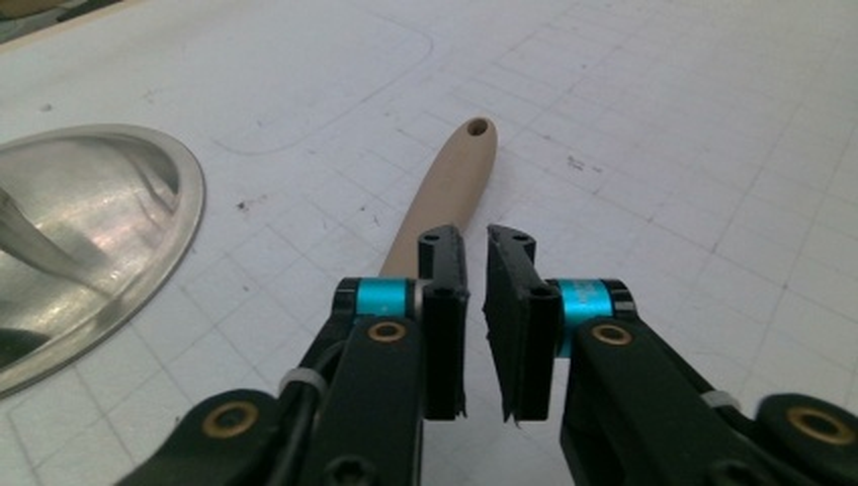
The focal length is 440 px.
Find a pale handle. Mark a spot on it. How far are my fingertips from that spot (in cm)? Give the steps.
Where the fingertips would meet: pixel (466, 272), depth ≈ 11.4 cm
Pale handle: pixel (448, 195), depth ≈ 16.6 cm
Forward = object depth - fingertip depth = 16.6 - 11.4 = 5.2 cm
Right of the fingertips ≈ -0.2 cm
Down from the fingertips ≈ -2.5 cm
Distance = sqrt(forward^2 + right^2 + down^2) = sqrt(5.2^2 + (-0.2)^2 + (-2.5)^2) = 5.8 cm
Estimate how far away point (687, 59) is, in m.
0.25
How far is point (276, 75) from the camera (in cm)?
25.1
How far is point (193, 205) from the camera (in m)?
0.18
